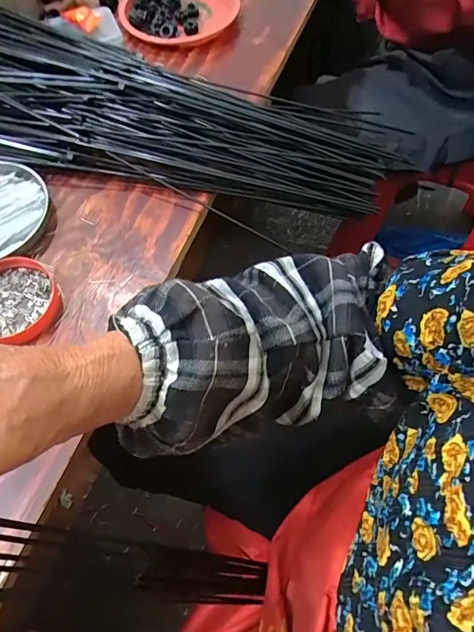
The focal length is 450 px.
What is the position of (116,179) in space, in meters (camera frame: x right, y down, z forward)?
(-0.126, -0.143, 0.469)

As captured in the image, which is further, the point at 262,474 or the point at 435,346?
the point at 262,474

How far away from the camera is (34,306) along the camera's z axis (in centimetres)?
39.4

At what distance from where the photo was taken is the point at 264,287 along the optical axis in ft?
0.95

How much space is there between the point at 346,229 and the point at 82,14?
3.083 feet

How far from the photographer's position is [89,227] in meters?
0.44

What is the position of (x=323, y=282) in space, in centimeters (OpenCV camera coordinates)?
(5.5, -2.2, 28.7)

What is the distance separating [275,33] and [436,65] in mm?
279

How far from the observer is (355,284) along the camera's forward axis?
0.929ft

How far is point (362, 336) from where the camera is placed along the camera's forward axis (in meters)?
0.26

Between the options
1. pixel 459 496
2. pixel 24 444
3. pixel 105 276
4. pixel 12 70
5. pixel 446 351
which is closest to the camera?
pixel 24 444

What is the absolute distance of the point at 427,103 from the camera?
0.74 metres

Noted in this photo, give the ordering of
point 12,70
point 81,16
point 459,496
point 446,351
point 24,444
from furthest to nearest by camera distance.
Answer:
point 81,16 > point 12,70 > point 446,351 > point 459,496 > point 24,444

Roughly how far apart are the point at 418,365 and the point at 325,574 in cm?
19.4

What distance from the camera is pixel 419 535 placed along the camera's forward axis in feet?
0.78

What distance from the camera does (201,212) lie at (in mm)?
445

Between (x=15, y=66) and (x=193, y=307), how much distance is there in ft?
1.40

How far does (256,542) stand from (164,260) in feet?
1.18

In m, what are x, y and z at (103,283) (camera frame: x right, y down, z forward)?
(-0.123, -0.030, 0.409)

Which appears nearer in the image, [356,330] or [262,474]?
[356,330]

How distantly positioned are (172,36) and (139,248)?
1.063ft

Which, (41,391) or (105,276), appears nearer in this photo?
(41,391)

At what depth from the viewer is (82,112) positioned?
46.8cm
